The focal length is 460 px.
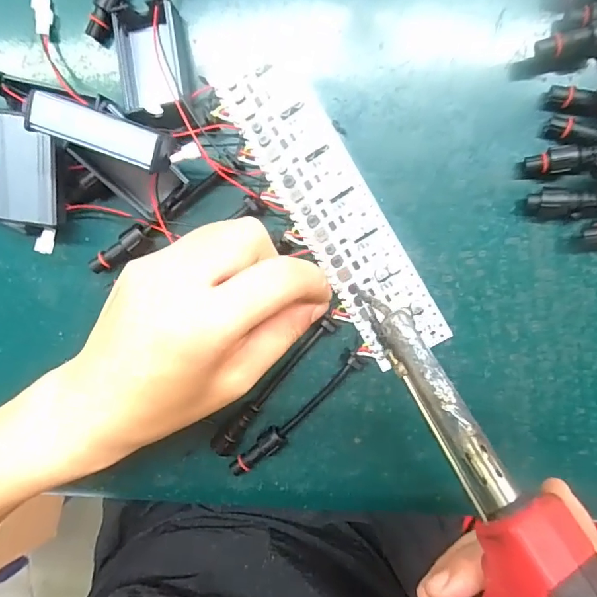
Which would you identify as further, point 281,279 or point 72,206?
point 72,206

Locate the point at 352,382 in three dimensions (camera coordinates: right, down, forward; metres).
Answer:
(0.029, 0.046, 0.254)

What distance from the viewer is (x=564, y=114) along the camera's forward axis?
0.729 ft

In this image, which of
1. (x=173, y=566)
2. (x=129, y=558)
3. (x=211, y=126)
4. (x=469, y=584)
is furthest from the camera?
(x=129, y=558)

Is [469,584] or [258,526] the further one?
[258,526]

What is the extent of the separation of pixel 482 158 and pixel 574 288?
0.269 ft

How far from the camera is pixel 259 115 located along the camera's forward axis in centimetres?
23.2

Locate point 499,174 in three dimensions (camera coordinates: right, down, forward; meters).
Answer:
(0.101, -0.062, 0.232)

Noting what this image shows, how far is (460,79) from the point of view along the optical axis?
0.743ft

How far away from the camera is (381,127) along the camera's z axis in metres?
0.234

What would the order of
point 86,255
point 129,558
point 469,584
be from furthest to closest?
point 129,558 > point 86,255 > point 469,584

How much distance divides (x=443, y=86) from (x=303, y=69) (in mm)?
69

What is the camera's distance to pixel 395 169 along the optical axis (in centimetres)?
23.7

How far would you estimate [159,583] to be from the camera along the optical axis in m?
0.310

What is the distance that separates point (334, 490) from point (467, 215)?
0.548ft

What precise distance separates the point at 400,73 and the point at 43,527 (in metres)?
1.052

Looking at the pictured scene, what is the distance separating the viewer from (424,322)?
241 millimetres

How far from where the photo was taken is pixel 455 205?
0.775 ft

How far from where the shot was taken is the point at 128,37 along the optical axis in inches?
9.09

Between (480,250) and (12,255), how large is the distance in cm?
25.2

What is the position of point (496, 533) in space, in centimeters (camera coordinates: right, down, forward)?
(6.9, 8.2, 16.2)

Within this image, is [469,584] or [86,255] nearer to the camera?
[469,584]

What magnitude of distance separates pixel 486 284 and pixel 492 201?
0.138ft
